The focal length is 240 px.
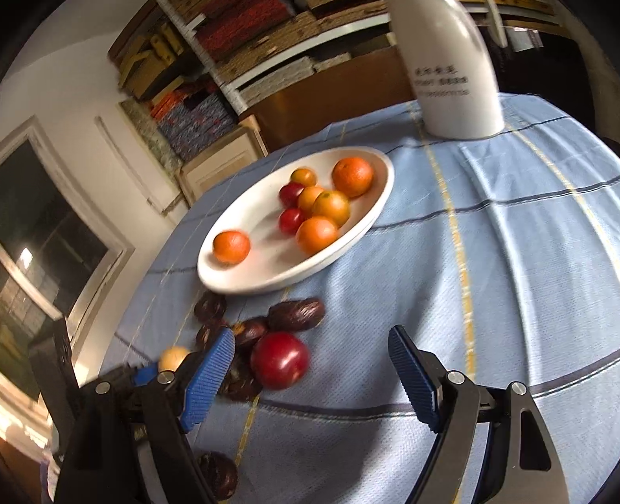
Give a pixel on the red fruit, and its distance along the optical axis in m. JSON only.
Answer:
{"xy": [279, 360], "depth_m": 0.140}

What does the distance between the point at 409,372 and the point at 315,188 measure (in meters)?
0.214

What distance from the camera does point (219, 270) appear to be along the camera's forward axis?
0.275m

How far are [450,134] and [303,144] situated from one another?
347 millimetres

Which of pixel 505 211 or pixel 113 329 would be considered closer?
pixel 505 211

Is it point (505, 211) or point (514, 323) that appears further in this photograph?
point (505, 211)

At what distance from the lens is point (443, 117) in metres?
0.267

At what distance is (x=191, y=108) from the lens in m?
1.177

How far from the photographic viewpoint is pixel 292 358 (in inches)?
5.63

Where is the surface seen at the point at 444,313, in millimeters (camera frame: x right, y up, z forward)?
(89, -39, 139)

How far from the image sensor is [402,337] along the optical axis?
0.095 meters

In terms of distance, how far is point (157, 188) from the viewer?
4.154 ft

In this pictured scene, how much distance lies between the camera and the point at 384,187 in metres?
0.208

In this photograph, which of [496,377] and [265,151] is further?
[265,151]

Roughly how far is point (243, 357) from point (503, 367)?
6.98 inches

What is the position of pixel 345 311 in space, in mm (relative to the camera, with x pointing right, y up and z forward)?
(27, -46, 181)

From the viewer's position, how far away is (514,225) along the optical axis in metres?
0.149

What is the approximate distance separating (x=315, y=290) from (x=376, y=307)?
0.192ft
